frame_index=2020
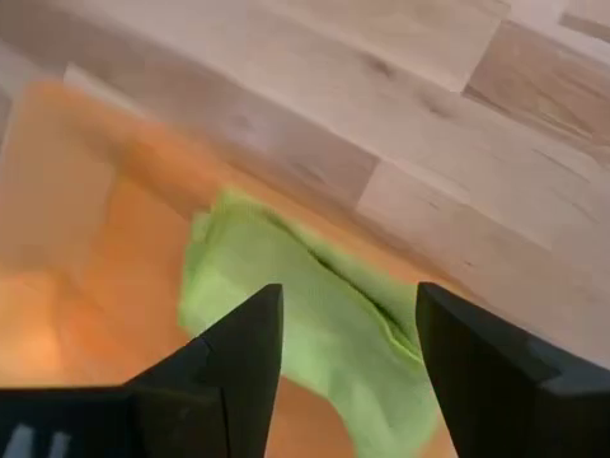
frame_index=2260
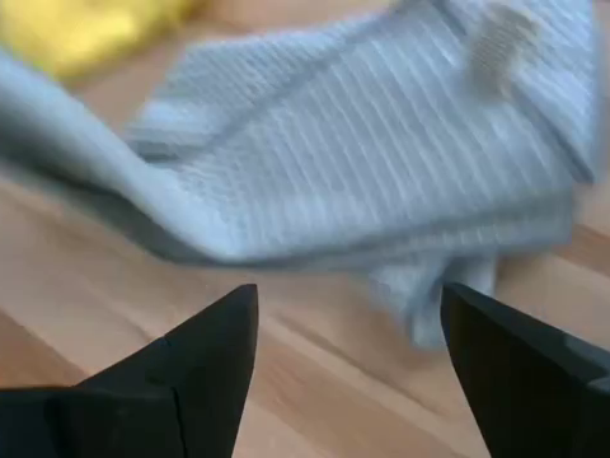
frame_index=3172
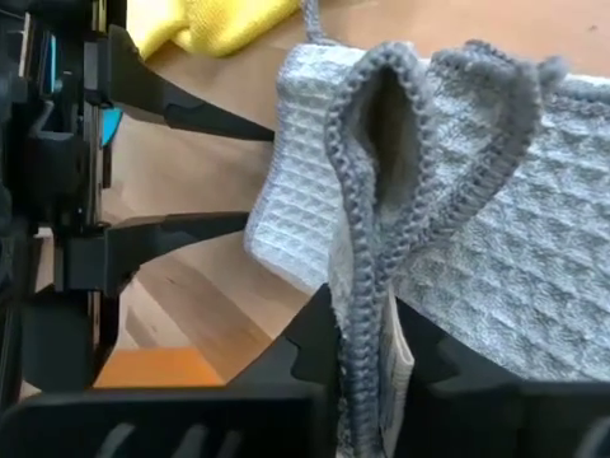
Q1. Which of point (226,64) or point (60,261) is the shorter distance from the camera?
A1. It looks like point (60,261) is nearer.

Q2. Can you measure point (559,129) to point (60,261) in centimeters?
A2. About 17.4cm, straight-line.

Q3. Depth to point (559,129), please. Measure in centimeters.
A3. Roughly 11.2cm from the viewpoint.

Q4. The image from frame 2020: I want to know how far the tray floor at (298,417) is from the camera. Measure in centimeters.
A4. Maybe 23.3cm.

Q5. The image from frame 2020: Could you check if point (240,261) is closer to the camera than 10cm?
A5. No

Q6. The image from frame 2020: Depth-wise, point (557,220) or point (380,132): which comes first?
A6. Point (557,220), by the look of it.

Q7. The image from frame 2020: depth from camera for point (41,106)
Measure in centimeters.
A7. It's about 30.2cm away.

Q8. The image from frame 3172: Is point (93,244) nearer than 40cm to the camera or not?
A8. Yes

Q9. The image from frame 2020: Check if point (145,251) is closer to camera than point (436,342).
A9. No

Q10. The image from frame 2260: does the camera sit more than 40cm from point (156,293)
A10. No

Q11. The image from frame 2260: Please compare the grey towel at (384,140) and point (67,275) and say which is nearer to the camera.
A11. Should be the grey towel at (384,140).

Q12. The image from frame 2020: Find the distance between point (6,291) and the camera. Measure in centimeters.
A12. Point (6,291) sits about 26.9cm away.

